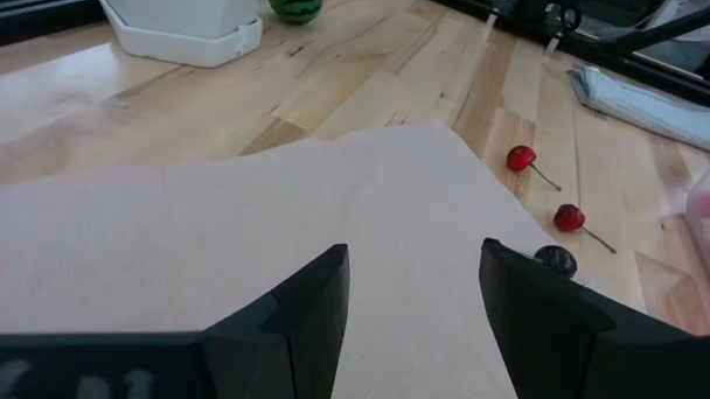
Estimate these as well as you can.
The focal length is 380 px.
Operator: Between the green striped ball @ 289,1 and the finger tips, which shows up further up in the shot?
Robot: the green striped ball @ 289,1
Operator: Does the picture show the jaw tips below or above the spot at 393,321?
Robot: above
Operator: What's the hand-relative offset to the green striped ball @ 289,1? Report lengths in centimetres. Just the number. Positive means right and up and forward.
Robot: [-10.6, 11.0, 35.0]
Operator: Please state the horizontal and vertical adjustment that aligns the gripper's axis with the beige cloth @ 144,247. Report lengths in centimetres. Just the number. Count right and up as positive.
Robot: [-13.0, -3.7]
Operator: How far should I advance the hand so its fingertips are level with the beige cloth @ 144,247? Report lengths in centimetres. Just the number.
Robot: 7.3
